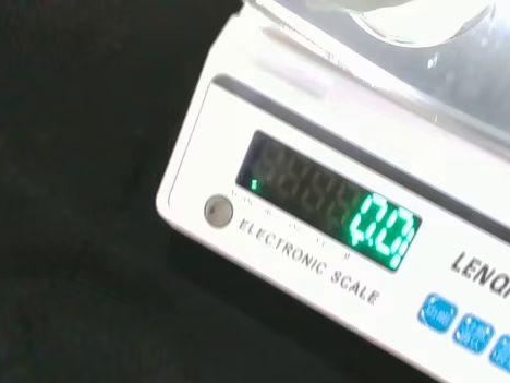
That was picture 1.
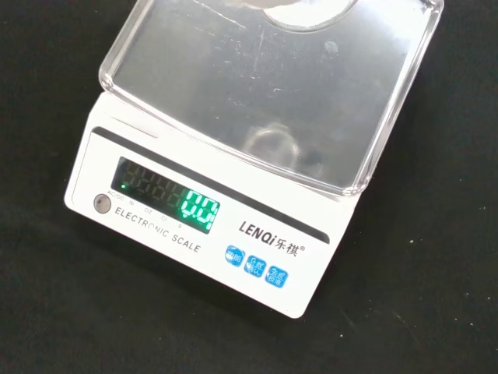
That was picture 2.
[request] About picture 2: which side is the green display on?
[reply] left
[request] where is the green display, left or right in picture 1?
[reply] right
